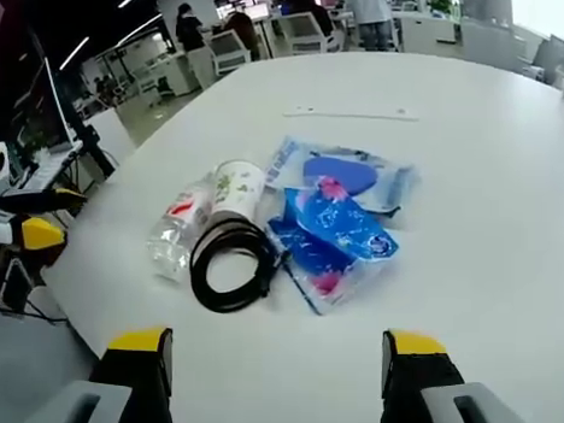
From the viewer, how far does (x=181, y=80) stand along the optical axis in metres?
3.643

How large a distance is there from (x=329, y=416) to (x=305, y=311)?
4.26 inches

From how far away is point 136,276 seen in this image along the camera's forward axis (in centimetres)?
32.1

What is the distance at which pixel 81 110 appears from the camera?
4.060 metres

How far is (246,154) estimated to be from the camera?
46.3 centimetres

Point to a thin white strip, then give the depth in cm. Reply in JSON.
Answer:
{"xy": [350, 112], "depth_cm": 49.0}

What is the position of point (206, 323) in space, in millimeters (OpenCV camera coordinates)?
(-82, 123, 251)

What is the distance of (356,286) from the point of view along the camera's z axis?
22.1cm

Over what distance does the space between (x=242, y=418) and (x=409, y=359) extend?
18.6 cm

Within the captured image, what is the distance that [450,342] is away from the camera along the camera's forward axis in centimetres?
17.4

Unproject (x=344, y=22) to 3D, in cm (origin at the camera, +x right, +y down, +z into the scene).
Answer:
(72.3, -218.0, 226.6)

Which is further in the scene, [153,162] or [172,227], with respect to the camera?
[153,162]

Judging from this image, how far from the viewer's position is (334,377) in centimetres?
18.6

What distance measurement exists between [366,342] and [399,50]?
3128 mm

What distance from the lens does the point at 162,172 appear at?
1.676 feet

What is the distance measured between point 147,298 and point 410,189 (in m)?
0.381

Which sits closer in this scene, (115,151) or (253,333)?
(253,333)

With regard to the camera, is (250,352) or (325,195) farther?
(325,195)
